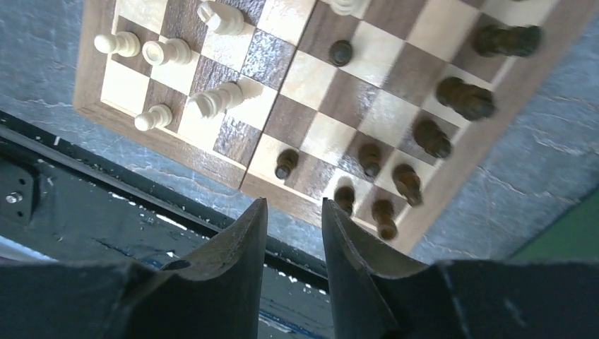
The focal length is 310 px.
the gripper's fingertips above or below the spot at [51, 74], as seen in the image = below
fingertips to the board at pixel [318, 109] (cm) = 8.3
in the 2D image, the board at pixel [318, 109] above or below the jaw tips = above
